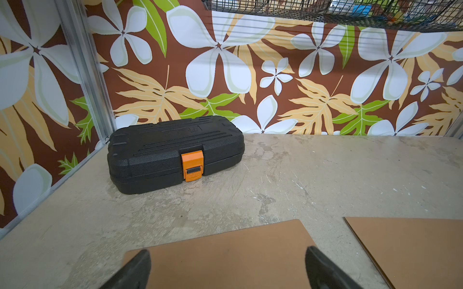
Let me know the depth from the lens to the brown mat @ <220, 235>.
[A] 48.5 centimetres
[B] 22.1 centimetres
[B] 22.1 centimetres
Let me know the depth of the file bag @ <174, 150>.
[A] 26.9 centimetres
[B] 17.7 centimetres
[A] 26.9 centimetres
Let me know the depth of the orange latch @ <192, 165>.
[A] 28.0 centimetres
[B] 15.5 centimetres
[A] 28.0 centimetres
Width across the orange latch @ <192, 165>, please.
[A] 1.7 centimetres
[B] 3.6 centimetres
[B] 3.6 centimetres
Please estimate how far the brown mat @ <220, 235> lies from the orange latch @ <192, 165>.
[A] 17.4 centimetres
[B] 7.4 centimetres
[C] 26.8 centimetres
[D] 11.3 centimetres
[D] 11.3 centimetres
